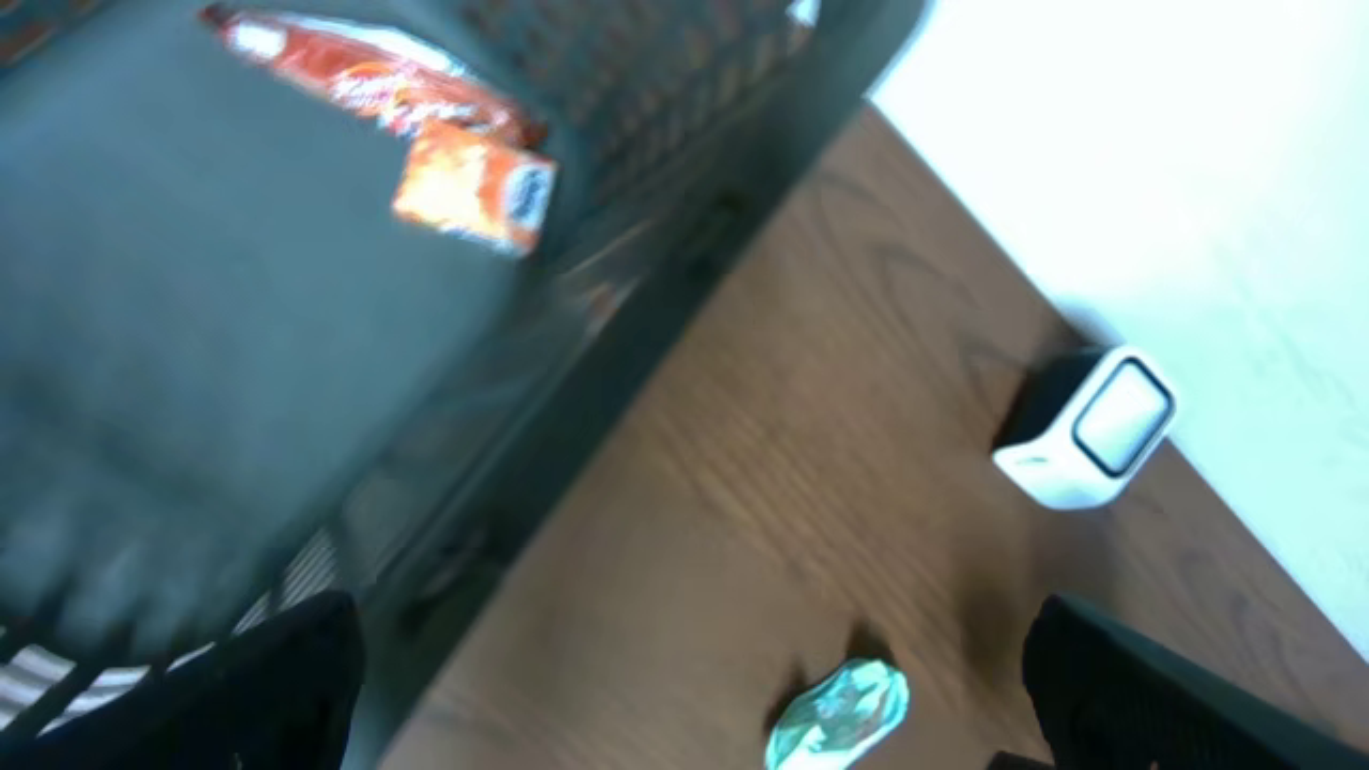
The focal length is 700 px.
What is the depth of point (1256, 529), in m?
0.721
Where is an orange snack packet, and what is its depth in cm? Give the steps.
Position in the image: (473, 193)
Endpoints: (407, 165), (545, 210)
Span in the image = sqrt((545 - 407)^2 + (210 - 165)^2) = 145 px
True span ≈ 7.3 cm
Depth = focal length * true span / span in the image = 700 * 7.3 / 145 = 35.2 cm
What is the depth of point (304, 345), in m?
0.354
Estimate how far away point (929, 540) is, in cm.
54.9
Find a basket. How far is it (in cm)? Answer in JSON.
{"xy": [696, 95], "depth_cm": 31.2}
